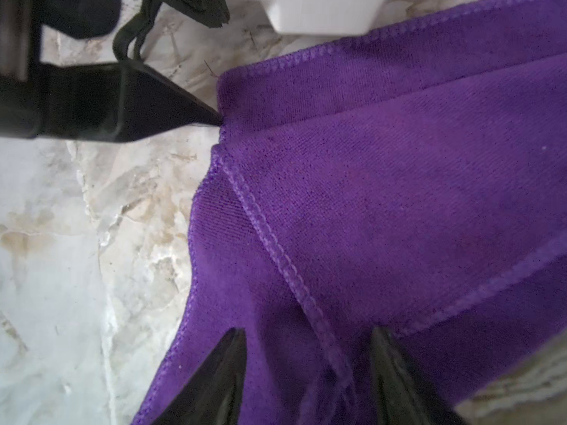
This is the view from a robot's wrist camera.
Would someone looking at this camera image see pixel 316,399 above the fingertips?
No.
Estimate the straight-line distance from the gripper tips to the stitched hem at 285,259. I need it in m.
Close to 0.030 metres.
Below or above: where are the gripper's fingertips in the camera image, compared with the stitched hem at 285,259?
The gripper's fingertips appear below the stitched hem at 285,259 in the camera image.
